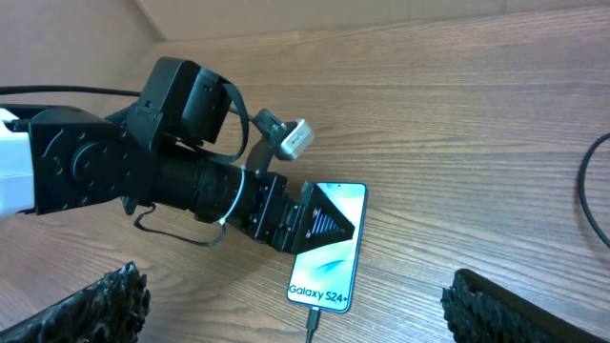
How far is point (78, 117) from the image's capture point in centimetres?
20.2

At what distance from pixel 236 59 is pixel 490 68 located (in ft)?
1.648

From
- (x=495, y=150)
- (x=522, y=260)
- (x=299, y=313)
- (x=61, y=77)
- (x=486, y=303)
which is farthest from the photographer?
(x=61, y=77)

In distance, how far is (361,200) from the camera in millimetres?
392

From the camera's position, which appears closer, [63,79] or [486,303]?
[486,303]

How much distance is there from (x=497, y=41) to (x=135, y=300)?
1.843ft

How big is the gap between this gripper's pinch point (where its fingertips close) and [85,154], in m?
0.170

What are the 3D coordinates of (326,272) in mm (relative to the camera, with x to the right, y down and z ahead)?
(28, 119, 359)

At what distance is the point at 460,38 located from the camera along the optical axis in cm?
49.4

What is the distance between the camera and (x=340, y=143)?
46.3 centimetres

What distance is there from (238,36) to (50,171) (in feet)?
2.158

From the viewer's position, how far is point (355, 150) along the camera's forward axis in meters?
0.446

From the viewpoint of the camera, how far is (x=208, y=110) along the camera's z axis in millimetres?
257

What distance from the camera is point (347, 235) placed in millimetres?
321

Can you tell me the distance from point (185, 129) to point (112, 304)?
19.4cm

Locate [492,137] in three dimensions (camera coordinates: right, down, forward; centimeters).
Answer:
(23.8, -4.0, 38.5)

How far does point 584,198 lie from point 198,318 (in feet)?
1.493

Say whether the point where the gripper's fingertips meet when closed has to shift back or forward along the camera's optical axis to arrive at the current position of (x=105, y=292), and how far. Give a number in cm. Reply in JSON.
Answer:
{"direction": "back", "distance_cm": 2.0}

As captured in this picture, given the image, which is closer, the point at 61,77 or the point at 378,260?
the point at 378,260

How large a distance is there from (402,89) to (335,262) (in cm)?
28.7

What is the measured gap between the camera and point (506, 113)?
0.395 meters

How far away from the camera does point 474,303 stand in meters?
0.083

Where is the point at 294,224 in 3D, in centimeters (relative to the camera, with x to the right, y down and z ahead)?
(-0.6, 4.9, 27.6)

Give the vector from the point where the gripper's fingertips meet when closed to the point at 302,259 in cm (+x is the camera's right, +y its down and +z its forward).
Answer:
(0.1, 7.5, 28.2)

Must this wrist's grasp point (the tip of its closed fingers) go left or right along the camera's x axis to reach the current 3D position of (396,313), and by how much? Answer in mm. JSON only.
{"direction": "right", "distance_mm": 97}

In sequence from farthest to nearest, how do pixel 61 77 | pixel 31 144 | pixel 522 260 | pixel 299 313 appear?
1. pixel 61 77
2. pixel 299 313
3. pixel 522 260
4. pixel 31 144

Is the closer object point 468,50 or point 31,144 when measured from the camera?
point 31,144
